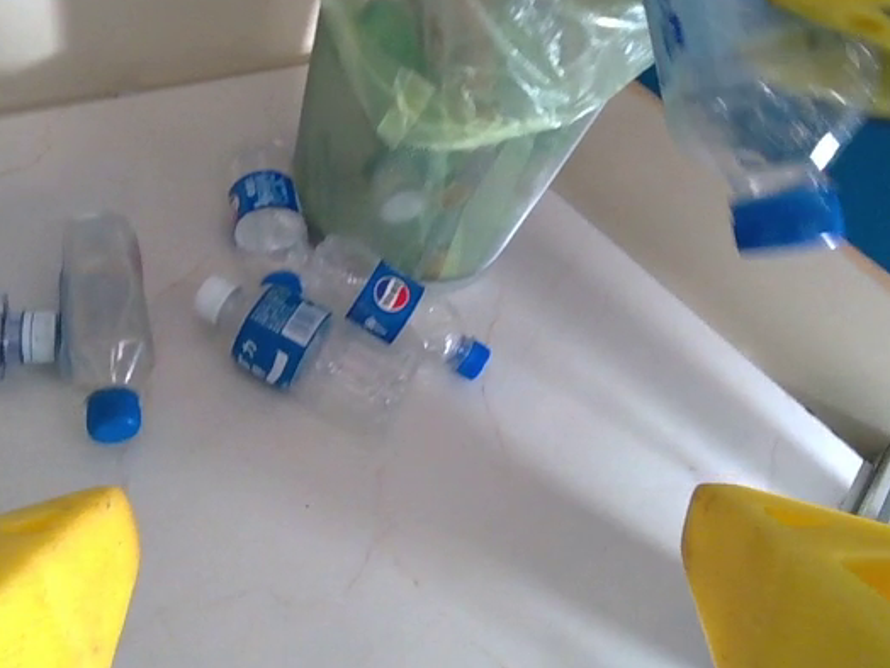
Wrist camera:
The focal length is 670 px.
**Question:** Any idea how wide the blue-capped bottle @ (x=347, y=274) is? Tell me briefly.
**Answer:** Measured across, the blue-capped bottle @ (x=347, y=274) comes to 5.0 cm.

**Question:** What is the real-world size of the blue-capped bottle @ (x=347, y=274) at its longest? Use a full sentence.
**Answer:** Judging from the image, the blue-capped bottle @ (x=347, y=274) is about 16.0 cm long.

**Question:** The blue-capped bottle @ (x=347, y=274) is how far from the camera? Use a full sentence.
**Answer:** The photo places the blue-capped bottle @ (x=347, y=274) at a depth of 50.9 cm.

